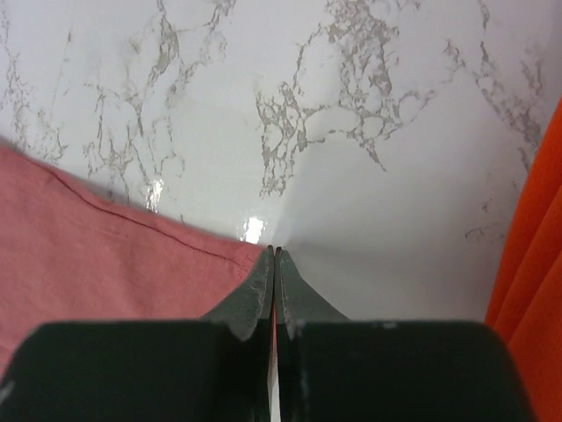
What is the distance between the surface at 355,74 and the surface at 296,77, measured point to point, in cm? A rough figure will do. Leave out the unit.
3
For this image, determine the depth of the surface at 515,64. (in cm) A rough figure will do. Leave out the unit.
13
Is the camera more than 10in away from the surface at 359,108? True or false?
false
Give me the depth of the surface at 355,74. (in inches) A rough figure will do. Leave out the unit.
6
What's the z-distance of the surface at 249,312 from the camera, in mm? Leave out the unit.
83
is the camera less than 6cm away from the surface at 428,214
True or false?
false
